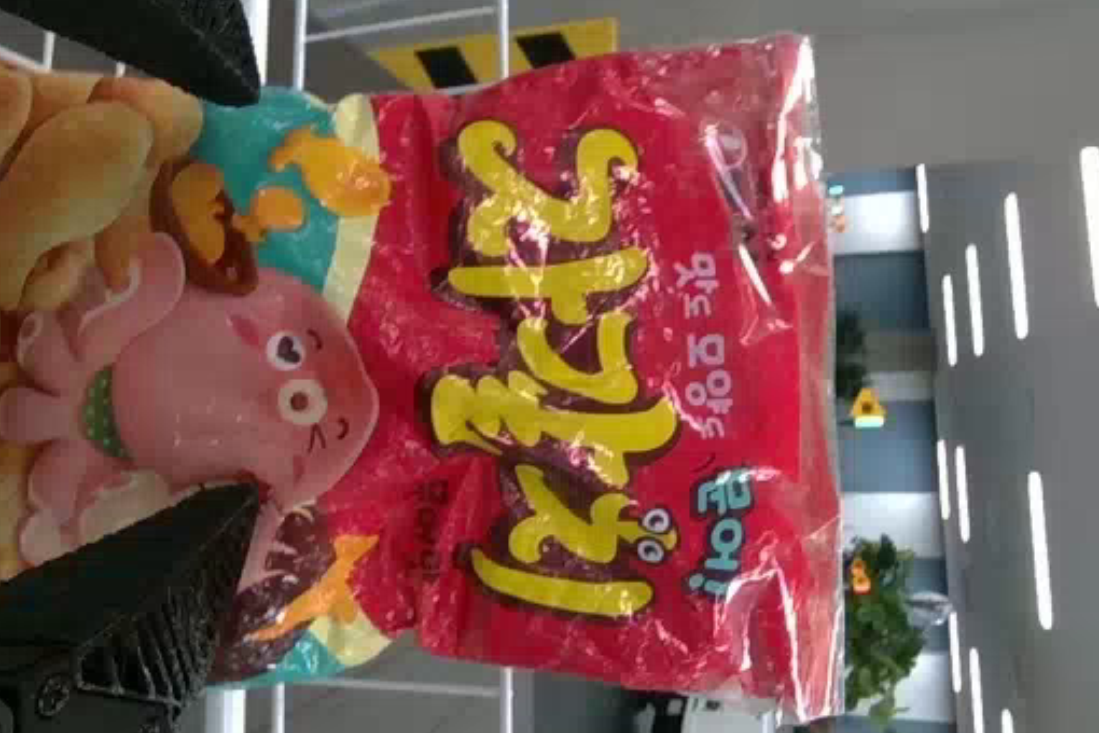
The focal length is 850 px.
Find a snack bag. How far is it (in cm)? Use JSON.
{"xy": [503, 333], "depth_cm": 18.4}
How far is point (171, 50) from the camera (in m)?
0.16
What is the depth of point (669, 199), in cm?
19.3
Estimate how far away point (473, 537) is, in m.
0.19
